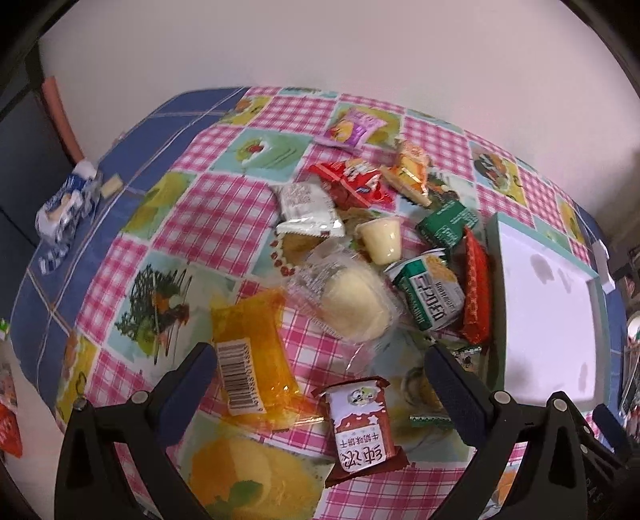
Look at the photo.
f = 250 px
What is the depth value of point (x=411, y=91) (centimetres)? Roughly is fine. approximately 34 centimetres
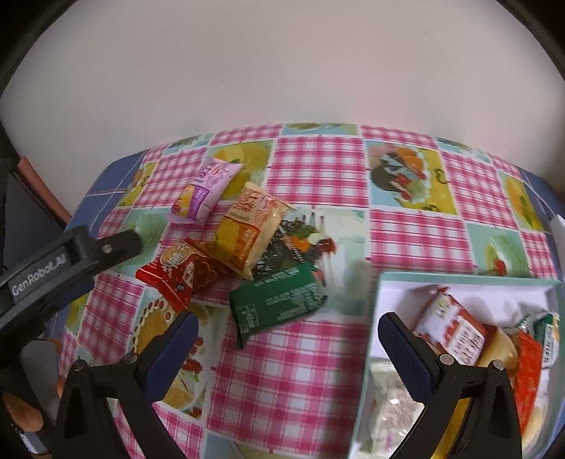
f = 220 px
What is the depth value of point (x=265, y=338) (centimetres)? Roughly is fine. approximately 17 centimetres
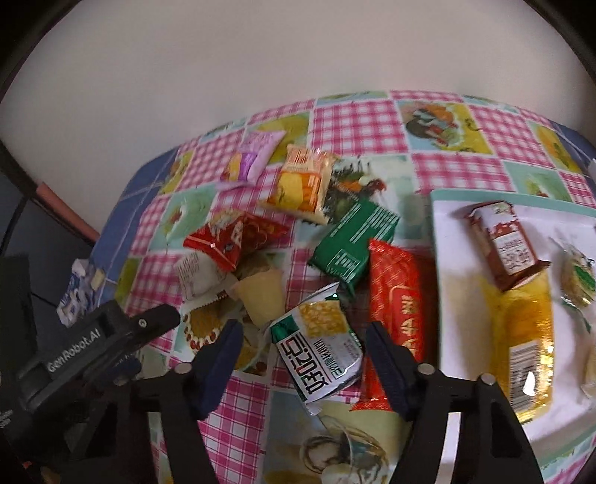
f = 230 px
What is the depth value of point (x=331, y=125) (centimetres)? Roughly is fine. approximately 28 centimetres
